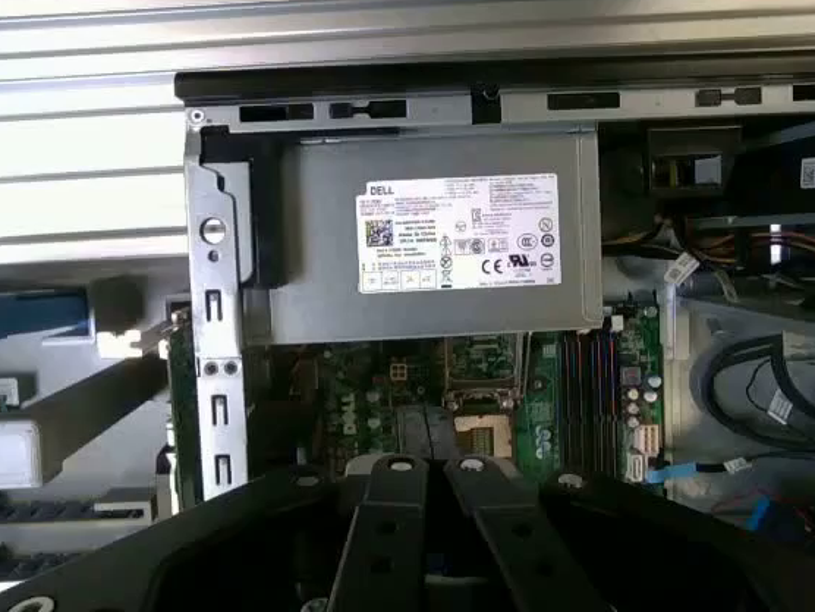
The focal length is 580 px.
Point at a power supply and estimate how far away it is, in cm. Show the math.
Pixel: (427, 238)
Edge pixels: (284, 241), (598, 226)
Size in the image = √((598 - 284)² + (241 - 226)²) = 314 px
Actual size ≈ 12.1 cm
Distance = focal length × actual size / size in the image = 580 × 12.1 / 314 = 22.4 cm
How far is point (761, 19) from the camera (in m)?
0.371
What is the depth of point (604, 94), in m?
0.211
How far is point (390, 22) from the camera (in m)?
0.371
